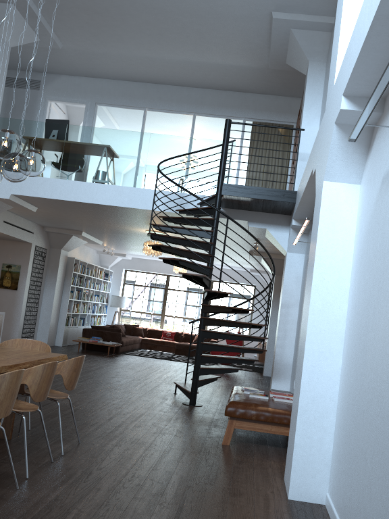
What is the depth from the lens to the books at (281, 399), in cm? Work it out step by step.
Edges: (272, 398), (292, 400)
Actual size across the line of sight: about 23.4 cm
Apparent size = sqrt((292 - 272)^2 + (400 - 398)^2) = 20 px
Focal length: about 600 px
Depth = focal length * actual size / apparent size = 600 * 23.4 / 20 = 702.0 cm
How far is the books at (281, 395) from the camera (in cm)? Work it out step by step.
Edges: (269, 394), (293, 397)
Actual size across the line of sight: about 29.3 cm
Apparent size = sqrt((293 - 269)^2 + (397 - 394)^2) = 24 px
Depth = focal length * actual size / apparent size = 600 * 29.3 / 24 = 732.5 cm
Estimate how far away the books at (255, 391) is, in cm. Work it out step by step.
Edges: (243, 390), (264, 392)
Actual size across the line of sight: about 25.4 cm
Apparent size = sqrt((264 - 243)^2 + (392 - 390)^2) = 21 px
Depth = focal length * actual size / apparent size = 600 * 25.4 / 21 = 725.7 cm
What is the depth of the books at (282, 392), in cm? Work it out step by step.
Edges: (269, 392), (292, 393)
Actual size across the line of sight: about 29.7 cm
Apparent size = sqrt((292 - 269)^2 + (393 - 392)^2) = 23 px
Depth = focal length * actual size / apparent size = 600 * 29.7 / 23 = 774.8 cm
